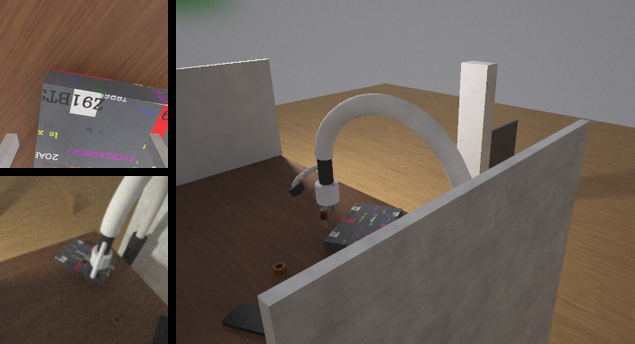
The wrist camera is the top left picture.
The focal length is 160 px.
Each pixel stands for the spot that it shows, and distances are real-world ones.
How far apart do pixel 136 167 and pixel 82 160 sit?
0.222 ft

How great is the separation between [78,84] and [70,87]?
0.041ft

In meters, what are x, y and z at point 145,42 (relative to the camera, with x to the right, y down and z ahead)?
(0.066, -0.044, 0.174)

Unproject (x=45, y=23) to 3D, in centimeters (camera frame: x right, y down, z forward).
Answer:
(-3.9, -6.0, 16.2)

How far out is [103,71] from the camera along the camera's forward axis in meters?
0.19

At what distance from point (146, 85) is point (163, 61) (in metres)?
0.03

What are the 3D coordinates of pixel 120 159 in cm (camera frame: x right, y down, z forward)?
(4.3, 9.0, 19.5)

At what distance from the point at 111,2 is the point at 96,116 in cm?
11.2

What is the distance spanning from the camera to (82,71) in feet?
0.61

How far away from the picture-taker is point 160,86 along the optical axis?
19.8cm

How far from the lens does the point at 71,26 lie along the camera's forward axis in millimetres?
165

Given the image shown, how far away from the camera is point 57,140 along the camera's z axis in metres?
0.18

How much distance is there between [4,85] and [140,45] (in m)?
0.16

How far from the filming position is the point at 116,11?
0.16 metres

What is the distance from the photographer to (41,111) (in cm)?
16.1

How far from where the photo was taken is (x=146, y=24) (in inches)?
6.53

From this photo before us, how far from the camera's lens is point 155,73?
0.625 ft
